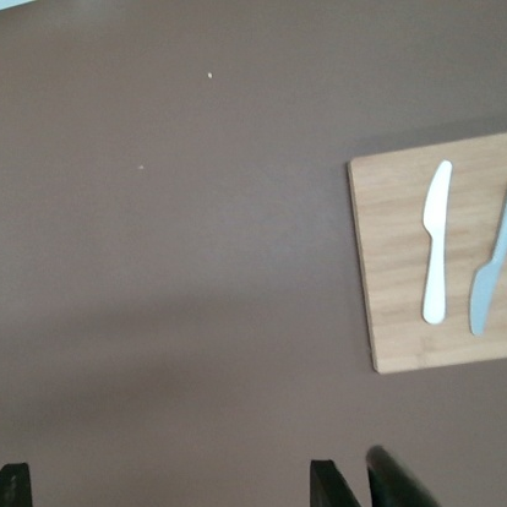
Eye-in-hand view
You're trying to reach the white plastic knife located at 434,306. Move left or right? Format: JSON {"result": "right"}
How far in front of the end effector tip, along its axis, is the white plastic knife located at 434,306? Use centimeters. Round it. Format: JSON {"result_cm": 35}
